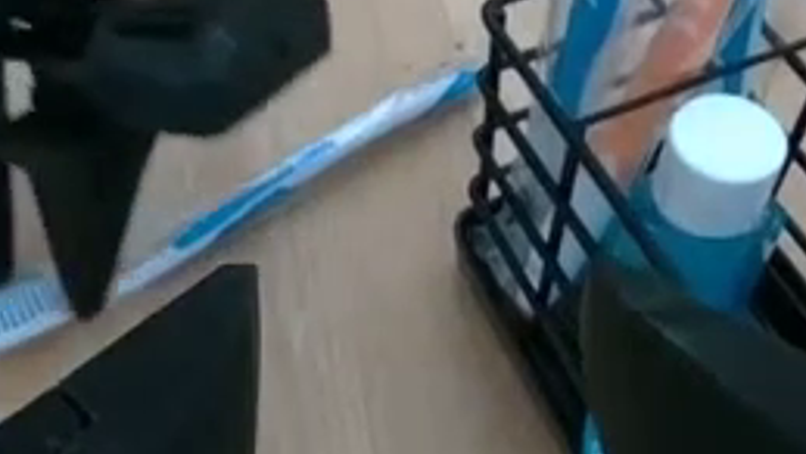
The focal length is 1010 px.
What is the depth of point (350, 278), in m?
0.301
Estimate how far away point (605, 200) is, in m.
0.220
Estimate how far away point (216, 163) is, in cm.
33.2
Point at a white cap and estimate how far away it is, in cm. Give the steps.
Position in the image: (723, 160)
Edge pixels: (693, 235), (743, 101)
Size in the image = √((743 − 693)² + (235 − 101)²) = 143 px
Physical size ≈ 2.9 cm
Distance from the camera = focal length × physical size ÷ size in the image = 1010 × 2.9 ÷ 143 = 20.5 cm
